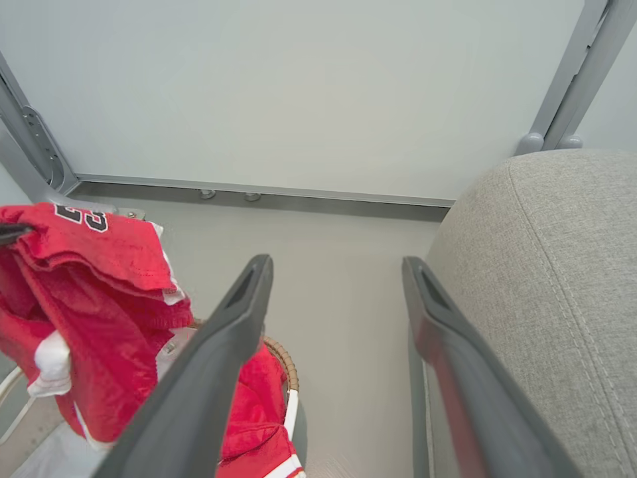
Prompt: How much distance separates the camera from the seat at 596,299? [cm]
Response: About 19.5 cm.

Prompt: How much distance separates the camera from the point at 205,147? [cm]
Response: About 66.2 cm.

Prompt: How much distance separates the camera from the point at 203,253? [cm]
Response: About 68.0 cm.

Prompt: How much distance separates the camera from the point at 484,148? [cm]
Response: About 58.7 cm.

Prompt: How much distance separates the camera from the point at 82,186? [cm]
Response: About 85.4 cm.

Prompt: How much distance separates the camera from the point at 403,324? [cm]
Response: About 55.4 cm.

